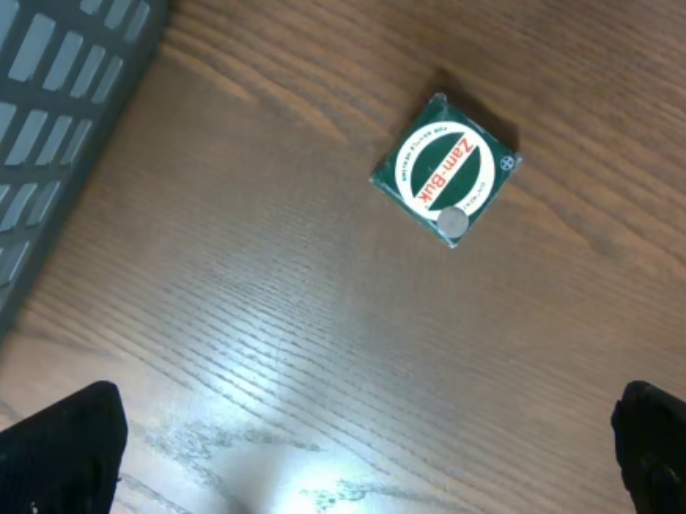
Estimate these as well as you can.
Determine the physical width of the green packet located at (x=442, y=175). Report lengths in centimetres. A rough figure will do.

Approximately 6 cm.

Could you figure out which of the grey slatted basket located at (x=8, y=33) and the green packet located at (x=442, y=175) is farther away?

The green packet.

